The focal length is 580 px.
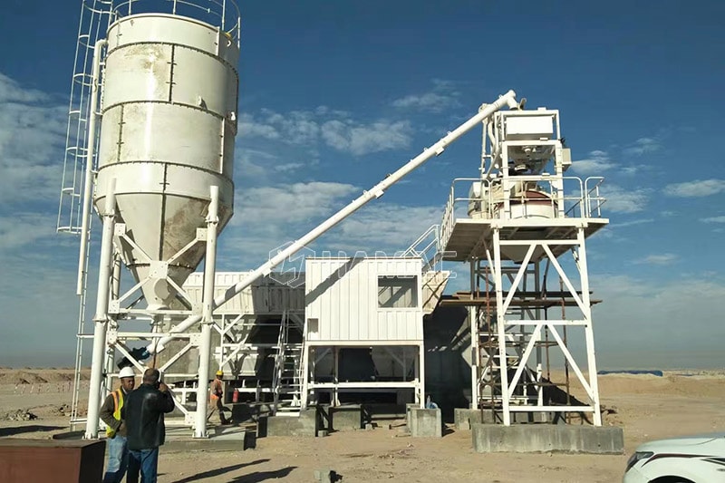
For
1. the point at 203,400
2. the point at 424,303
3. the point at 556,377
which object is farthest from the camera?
the point at 556,377

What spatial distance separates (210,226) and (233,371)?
11.1 metres

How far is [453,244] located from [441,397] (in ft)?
27.6

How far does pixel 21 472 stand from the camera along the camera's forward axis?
7961 mm

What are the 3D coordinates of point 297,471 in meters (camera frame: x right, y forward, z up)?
(-1.50, 13.28, -5.31)

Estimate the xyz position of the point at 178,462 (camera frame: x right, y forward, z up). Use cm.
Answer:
(-458, 1428, -549)

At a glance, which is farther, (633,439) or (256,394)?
(256,394)

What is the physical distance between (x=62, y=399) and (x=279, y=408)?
2831 centimetres

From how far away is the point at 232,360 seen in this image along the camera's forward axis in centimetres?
2605

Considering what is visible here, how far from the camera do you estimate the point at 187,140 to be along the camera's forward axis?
17406 millimetres

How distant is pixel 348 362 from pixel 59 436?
14.8 m

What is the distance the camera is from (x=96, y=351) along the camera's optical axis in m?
16.0

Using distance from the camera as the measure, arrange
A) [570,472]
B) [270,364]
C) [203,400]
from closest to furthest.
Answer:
[570,472] < [203,400] < [270,364]

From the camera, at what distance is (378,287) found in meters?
22.0

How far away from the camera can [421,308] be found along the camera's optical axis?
2133 cm

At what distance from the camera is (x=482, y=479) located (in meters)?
12.6

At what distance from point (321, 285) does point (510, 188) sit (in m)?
7.85

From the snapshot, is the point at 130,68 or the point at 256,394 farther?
the point at 256,394

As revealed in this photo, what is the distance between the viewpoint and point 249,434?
680 inches

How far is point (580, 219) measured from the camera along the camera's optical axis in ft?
58.4

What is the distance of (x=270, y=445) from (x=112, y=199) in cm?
876

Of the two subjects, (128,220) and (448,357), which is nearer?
(128,220)

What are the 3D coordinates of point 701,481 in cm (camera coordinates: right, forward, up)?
(411, 697, -291)
